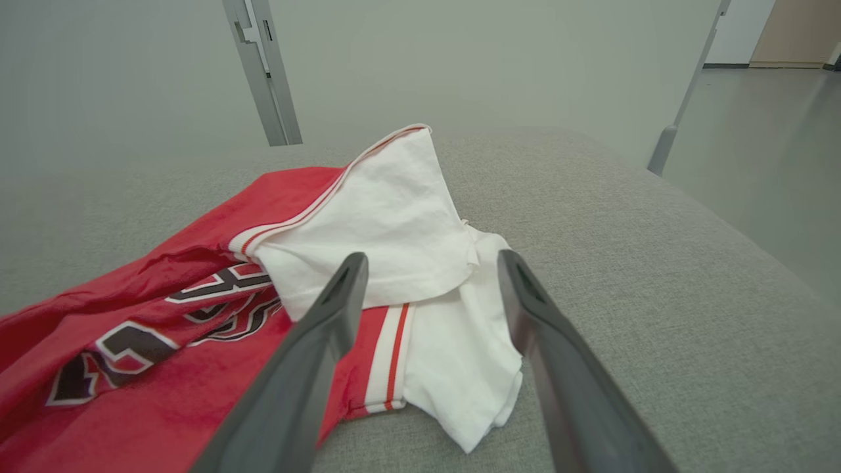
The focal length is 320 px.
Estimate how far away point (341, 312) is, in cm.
8.3
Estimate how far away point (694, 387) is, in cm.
17.7
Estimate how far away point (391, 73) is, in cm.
69.1
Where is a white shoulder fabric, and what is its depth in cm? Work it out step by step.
Pixel: (389, 217)
Edge pixels: (270, 275), (452, 202)
Span in the image = √((452 - 270)² + (275 - 202)²) = 196 px
True span ≈ 12.8 cm
Depth = focal length · true span / span in the image = 320 · 12.8 / 196 = 20.9 cm
